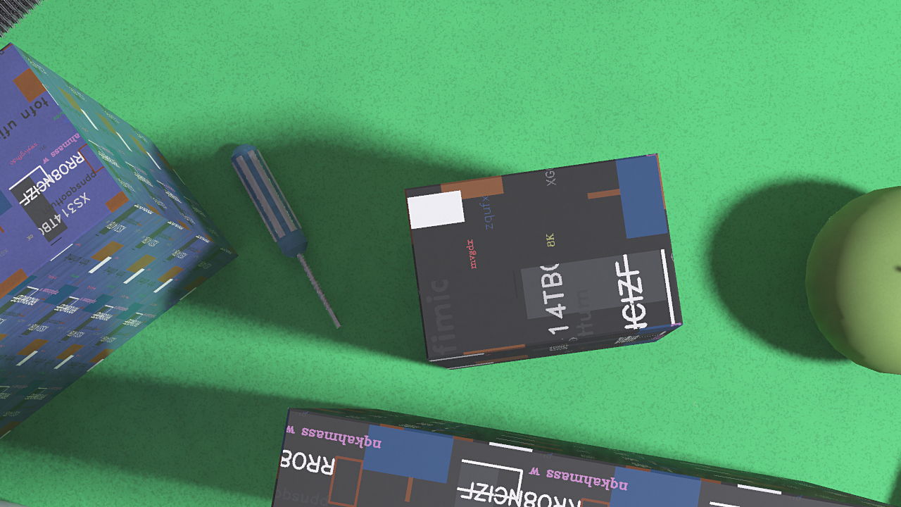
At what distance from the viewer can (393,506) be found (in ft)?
1.713

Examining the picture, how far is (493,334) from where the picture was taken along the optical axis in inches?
25.38

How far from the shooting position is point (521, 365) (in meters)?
0.806

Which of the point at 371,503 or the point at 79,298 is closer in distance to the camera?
the point at 371,503

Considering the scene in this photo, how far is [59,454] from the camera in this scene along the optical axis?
0.814 meters

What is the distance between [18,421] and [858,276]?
0.384 meters

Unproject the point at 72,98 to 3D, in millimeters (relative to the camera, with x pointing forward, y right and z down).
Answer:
(657, -142, -58)

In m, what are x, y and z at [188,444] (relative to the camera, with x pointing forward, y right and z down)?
(0.811, -0.122, 0.089)

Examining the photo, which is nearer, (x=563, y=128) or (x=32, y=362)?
(x=32, y=362)

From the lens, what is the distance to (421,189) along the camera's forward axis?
65.1 centimetres

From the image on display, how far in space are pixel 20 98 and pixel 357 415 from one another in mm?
160

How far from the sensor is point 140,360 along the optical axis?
2.676ft

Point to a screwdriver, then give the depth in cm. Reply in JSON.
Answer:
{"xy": [276, 213], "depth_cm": 80.5}

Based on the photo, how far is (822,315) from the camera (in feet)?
2.469

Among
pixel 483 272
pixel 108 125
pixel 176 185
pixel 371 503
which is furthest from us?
pixel 176 185

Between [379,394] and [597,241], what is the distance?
197 mm

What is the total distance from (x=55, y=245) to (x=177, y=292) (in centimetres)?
19.6

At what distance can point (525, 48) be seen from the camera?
2.687ft
